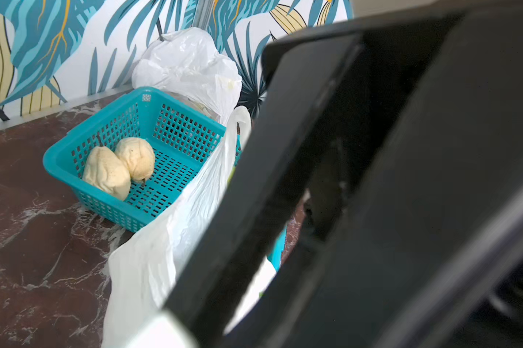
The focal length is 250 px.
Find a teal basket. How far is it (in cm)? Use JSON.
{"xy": [183, 136], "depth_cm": 53.5}
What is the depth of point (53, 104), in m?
0.532
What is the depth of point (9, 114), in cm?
46.5
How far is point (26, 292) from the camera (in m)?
0.306
